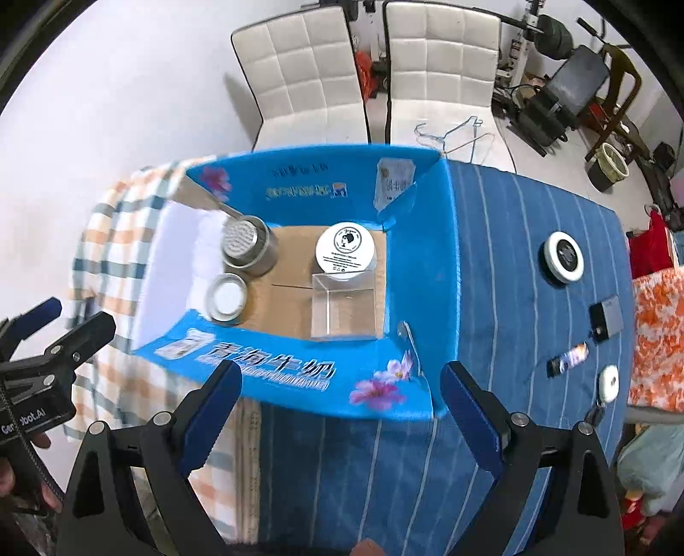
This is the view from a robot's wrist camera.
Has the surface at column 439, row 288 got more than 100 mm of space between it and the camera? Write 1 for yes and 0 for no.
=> 1
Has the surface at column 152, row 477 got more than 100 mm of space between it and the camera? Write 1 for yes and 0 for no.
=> 0
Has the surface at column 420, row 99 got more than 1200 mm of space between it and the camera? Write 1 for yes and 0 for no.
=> 0
